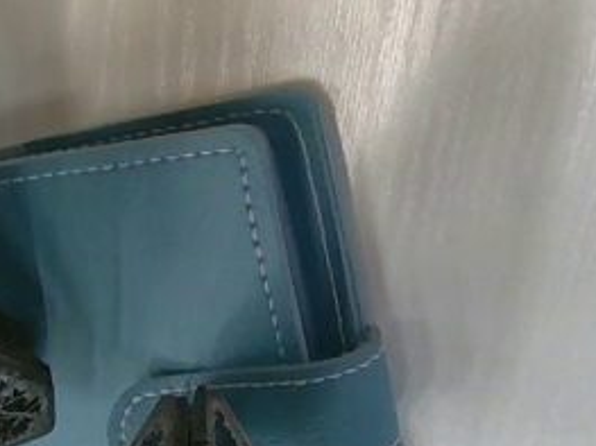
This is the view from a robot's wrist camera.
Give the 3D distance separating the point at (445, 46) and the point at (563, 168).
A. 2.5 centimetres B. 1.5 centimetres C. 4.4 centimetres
A
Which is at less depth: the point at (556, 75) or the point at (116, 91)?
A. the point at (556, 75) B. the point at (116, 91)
A
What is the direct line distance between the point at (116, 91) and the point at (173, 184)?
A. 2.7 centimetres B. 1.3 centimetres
A
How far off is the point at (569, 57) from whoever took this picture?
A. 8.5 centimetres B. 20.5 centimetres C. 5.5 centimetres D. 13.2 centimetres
D
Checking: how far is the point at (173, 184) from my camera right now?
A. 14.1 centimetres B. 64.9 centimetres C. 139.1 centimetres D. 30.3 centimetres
A
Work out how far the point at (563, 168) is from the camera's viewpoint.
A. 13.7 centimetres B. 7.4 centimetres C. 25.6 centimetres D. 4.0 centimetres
A
